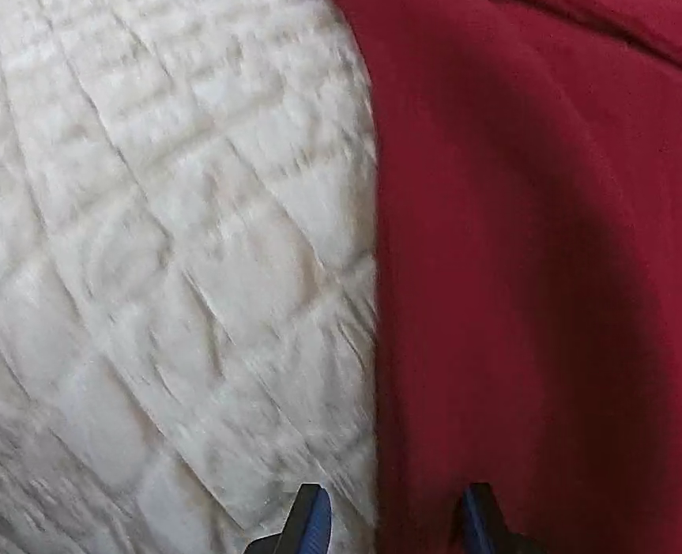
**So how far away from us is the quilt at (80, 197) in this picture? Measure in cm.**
13.9 cm.

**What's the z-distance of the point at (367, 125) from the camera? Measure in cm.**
15.9 cm.

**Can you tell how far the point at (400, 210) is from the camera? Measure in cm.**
13.7 cm.

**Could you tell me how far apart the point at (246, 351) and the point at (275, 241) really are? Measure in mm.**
32 mm.

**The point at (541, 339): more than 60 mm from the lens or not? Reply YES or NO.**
YES.

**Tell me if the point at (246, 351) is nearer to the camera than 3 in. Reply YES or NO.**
NO.

